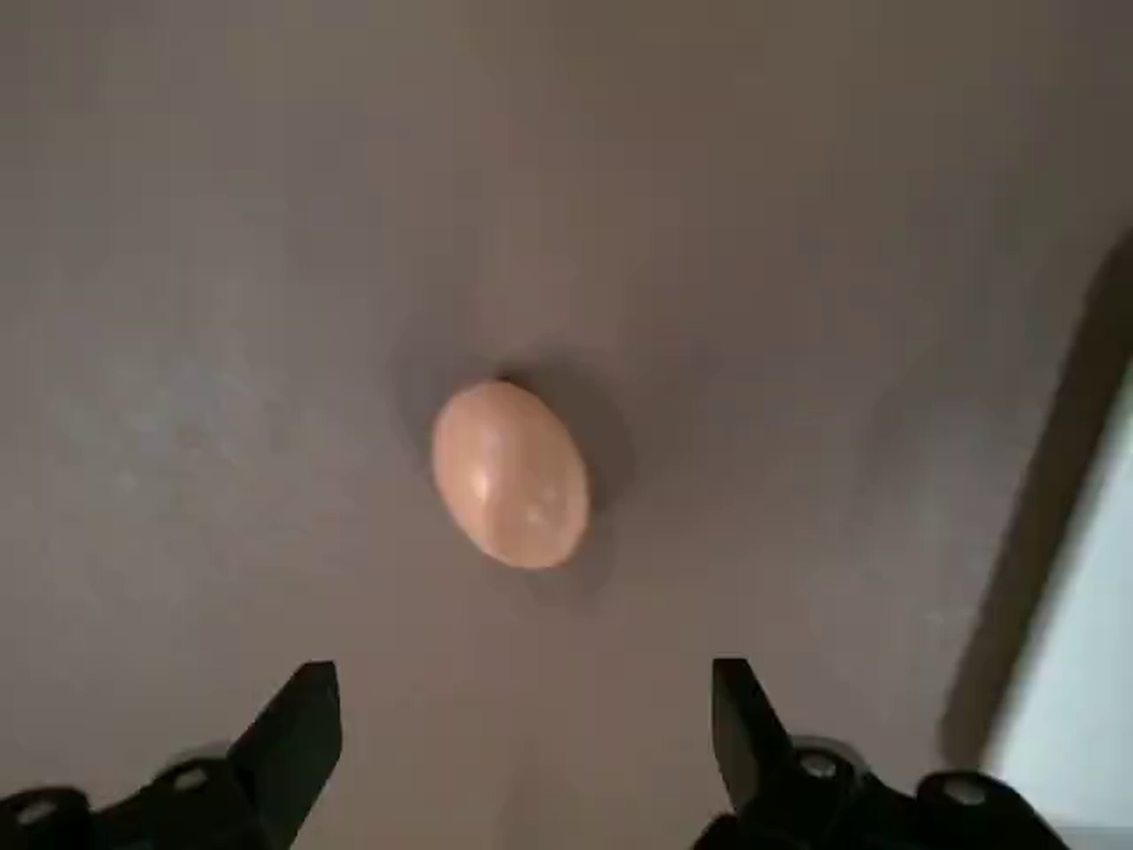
lens-to-light-brown egg distance	19.7 cm
the light-brown egg width estimate	4.3 cm
